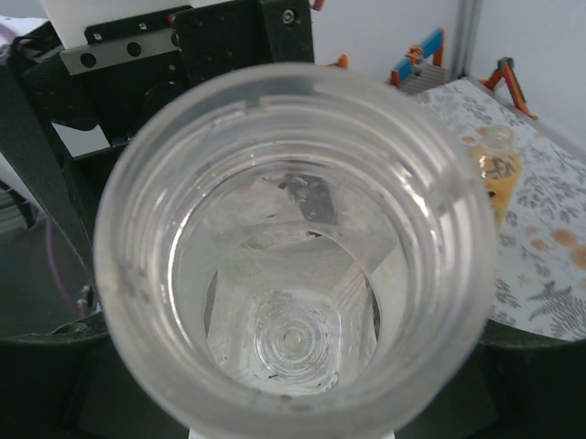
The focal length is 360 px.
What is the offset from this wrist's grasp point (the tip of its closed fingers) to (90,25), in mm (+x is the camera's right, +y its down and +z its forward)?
(-85, -101, 1)

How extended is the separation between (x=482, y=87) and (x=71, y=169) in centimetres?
86.3

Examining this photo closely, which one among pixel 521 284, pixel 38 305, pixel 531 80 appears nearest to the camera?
pixel 521 284

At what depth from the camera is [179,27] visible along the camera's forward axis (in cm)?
15.0

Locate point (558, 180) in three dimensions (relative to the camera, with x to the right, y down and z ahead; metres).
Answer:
(0.426, -0.061, 0.578)

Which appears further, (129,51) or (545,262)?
(545,262)

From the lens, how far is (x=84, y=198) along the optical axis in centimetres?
15.5

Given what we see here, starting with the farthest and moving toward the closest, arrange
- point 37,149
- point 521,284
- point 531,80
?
point 531,80, point 521,284, point 37,149

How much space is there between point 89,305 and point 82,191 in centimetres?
52.5

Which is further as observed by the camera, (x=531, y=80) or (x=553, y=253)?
(x=531, y=80)

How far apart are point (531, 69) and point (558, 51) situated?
63 mm

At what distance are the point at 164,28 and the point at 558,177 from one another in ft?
2.12

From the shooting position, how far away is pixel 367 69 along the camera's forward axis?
2.660 feet

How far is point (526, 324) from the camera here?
0.45 m

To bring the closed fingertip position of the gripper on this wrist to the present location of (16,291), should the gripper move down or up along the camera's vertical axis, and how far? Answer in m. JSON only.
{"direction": "down", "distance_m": 0.114}

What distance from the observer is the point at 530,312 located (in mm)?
452

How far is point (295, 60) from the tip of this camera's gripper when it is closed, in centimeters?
9.2

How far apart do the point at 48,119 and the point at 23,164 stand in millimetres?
21

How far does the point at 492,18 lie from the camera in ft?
2.40

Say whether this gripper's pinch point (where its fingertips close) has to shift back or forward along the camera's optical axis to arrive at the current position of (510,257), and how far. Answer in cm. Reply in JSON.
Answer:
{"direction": "forward", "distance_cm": 35.7}

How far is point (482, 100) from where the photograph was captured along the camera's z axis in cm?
75.2

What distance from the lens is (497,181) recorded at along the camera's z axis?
387 mm

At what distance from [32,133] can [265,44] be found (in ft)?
0.34

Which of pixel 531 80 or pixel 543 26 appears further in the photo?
pixel 531 80

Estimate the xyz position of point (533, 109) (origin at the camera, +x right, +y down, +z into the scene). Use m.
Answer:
(0.474, -0.217, 0.709)

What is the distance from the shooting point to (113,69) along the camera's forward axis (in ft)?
0.52

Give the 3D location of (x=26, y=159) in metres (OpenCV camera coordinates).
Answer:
(-0.111, -0.024, 0.148)
